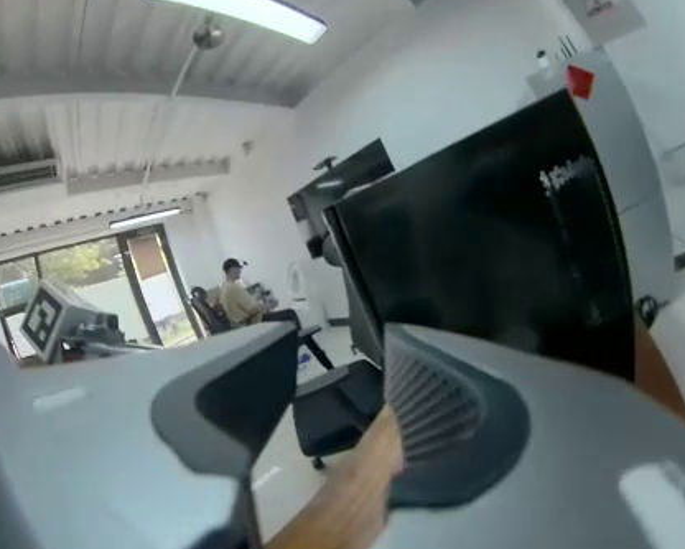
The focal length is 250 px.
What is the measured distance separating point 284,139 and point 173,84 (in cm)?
145.3

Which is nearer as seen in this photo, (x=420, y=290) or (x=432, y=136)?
(x=420, y=290)

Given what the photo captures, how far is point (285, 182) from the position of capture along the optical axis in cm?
289.6

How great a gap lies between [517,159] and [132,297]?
18.473 ft

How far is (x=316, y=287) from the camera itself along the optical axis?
3209mm

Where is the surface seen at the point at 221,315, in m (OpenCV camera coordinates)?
(-1.254, 0.470, 2.501)

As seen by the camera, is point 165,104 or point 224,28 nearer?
point 224,28

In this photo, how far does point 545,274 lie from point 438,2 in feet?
7.760

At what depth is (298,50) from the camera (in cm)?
164.0

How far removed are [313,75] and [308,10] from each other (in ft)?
2.882

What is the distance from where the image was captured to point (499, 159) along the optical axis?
0.218 m

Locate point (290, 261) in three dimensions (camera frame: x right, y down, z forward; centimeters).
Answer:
(-70.7, -16.7, 335.7)

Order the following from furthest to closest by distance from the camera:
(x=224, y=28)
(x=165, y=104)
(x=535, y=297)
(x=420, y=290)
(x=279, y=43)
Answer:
1. (x=165, y=104)
2. (x=279, y=43)
3. (x=224, y=28)
4. (x=420, y=290)
5. (x=535, y=297)

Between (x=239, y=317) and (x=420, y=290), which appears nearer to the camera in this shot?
(x=420, y=290)

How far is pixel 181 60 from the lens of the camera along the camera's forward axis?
4.111 ft

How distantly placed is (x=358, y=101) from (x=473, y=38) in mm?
1157

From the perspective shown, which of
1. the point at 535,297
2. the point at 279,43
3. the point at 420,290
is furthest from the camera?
the point at 279,43

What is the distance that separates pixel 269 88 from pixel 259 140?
0.947 m

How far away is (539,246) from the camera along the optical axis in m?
0.232

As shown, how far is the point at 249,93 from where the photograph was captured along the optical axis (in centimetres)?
197.2

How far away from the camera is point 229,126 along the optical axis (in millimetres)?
2499

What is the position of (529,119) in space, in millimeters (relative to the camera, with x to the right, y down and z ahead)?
(196, -146, 183)

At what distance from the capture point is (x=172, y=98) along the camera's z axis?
1.404 meters
